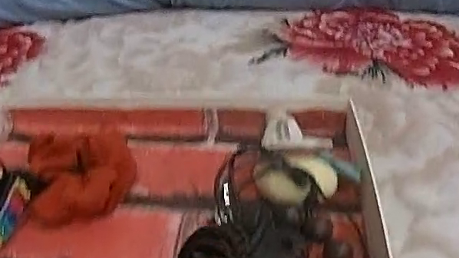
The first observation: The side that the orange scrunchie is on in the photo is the left.
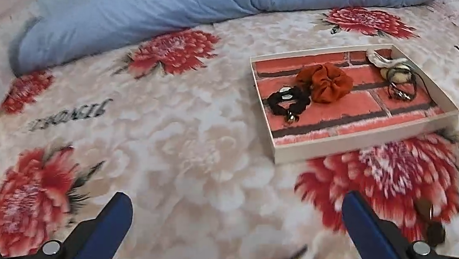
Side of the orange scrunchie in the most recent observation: right.
